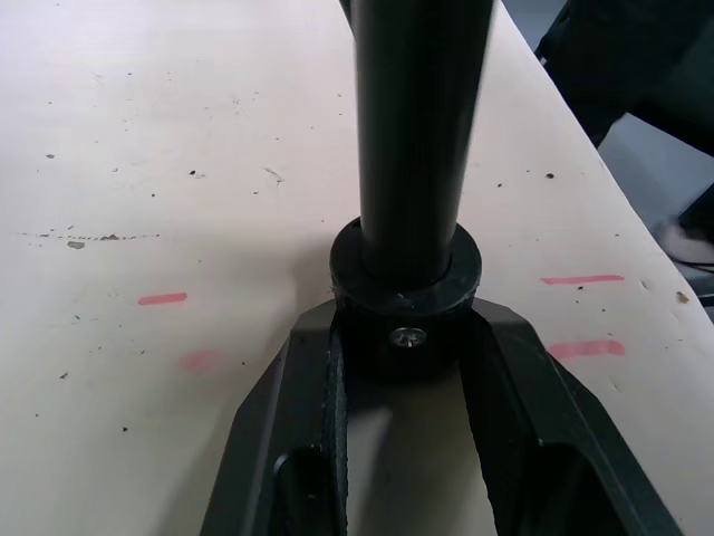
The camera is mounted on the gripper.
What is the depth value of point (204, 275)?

0.104m.

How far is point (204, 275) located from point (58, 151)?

0.067m.

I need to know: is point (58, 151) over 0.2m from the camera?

No.

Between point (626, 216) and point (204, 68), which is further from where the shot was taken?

Point (204, 68).

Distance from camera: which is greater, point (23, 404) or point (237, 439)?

Point (23, 404).

